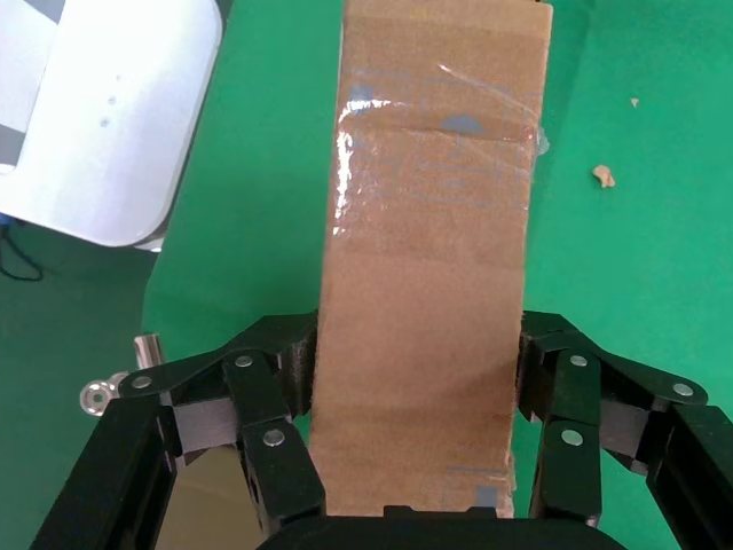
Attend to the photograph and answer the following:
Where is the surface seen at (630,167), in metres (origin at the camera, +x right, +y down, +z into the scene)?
(0.176, -0.071, 0.325)

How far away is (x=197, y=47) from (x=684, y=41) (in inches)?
13.28

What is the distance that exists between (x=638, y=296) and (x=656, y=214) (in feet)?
0.181

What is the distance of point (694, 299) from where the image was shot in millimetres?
315

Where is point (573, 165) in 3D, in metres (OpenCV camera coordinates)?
(0.139, -0.074, 0.331)

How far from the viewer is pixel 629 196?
324 mm

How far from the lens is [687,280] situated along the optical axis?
0.316 m

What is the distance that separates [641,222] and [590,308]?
0.217ft

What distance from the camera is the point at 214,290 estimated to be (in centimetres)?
36.6

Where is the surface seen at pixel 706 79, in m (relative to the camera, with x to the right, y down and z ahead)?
(0.225, -0.129, 0.320)

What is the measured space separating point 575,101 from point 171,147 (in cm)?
28.7

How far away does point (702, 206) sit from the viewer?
0.317m

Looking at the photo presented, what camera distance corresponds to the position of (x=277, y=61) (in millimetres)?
364

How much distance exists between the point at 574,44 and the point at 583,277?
0.159 m

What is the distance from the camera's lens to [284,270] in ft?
1.174

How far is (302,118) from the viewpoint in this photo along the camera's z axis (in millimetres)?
360

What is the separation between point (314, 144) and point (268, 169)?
0.123 feet

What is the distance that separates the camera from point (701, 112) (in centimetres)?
32.0
